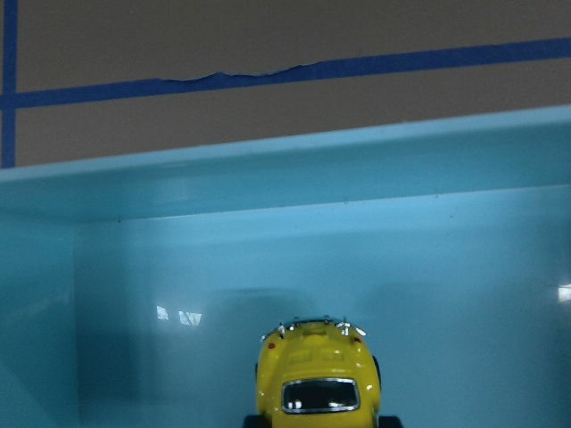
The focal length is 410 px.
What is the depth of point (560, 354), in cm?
19.1
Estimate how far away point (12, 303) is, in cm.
20.3
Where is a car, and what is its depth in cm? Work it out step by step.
Position in the image: (318, 374)
Opposite edges: (255, 372), (379, 372)
Size in pixels = 379 − 255 = 124 px
Actual size ≈ 4.4 cm
Distance = focal length × actual size / size in pixels = 410 × 4.4 / 124 = 14.5 cm
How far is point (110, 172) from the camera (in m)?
0.13
